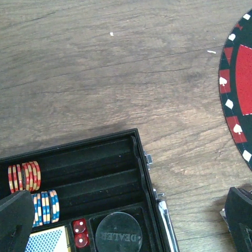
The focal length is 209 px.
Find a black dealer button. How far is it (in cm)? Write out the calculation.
Pixel: (118, 235)
Opposite edges: (95, 231), (142, 231)
Apparent span = 142 - 95 = 47 px
True span ≈ 6.0 cm
Depth = focal length · true span / apparent span = 209 · 6.0 / 47 = 26.7 cm
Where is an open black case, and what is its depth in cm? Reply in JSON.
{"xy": [116, 172], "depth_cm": 29.6}
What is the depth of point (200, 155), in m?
0.309
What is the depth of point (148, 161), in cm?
27.6
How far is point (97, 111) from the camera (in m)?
0.335
